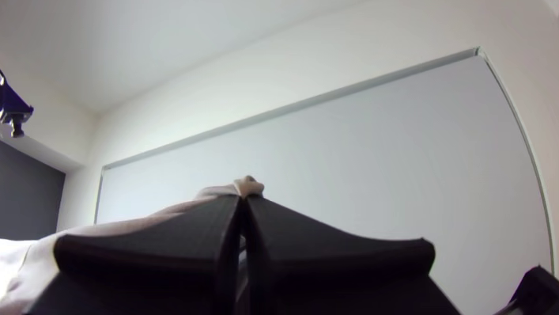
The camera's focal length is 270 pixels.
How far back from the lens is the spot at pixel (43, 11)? It's roughly 76.0cm from the lens.
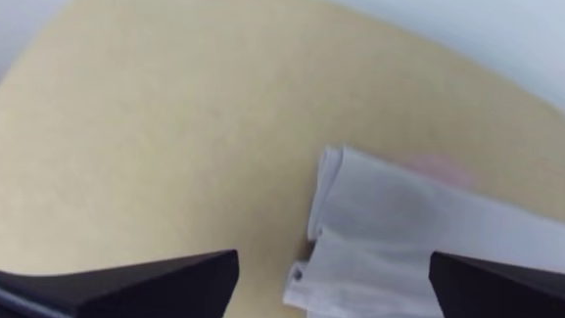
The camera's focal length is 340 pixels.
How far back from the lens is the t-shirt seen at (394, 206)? It's roughly 21.9cm from the lens.
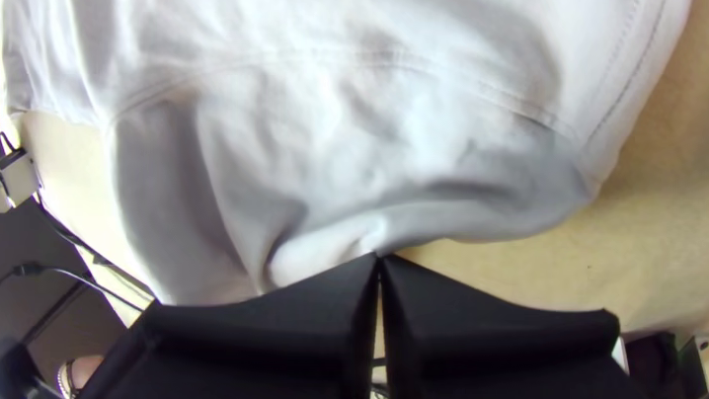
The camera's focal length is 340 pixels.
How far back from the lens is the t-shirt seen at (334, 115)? It's roughly 11.0cm from the lens.
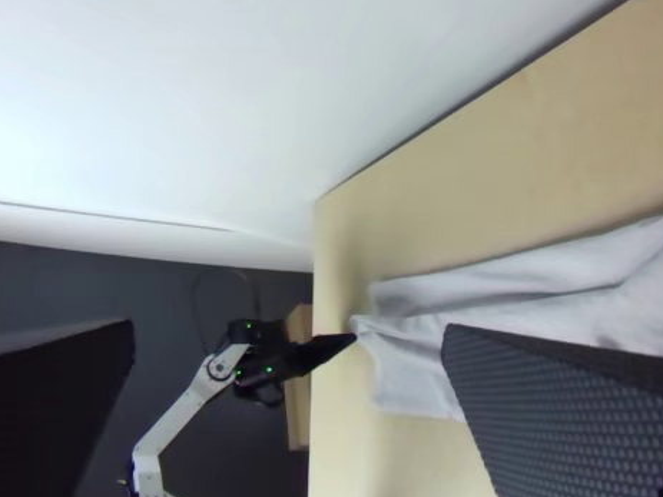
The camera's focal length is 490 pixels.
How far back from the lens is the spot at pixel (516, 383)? It's roughly 8.1cm from the lens.
